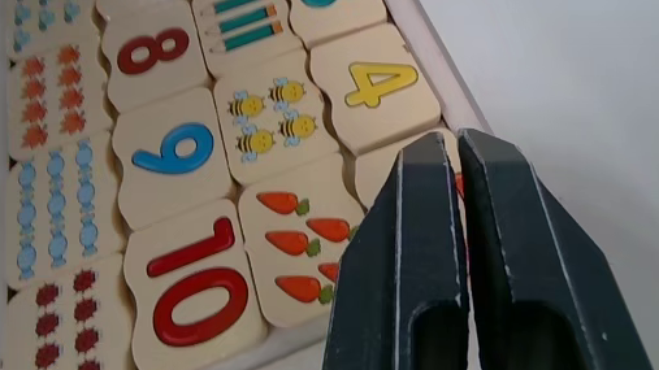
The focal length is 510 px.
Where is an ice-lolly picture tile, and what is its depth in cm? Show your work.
Pixel: (186, 262)
Edge pixels: (168, 219), (206, 365)
Apparent size = √((206 - 168)² + (365 - 219)²) = 151 px
Physical size ≈ 3.5 cm
Depth = focal length × physical size / apparent size = 510 × 3.5 / 151 = 11.8 cm
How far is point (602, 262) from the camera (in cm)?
6.6
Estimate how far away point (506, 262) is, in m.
0.06
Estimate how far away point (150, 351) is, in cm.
10.8
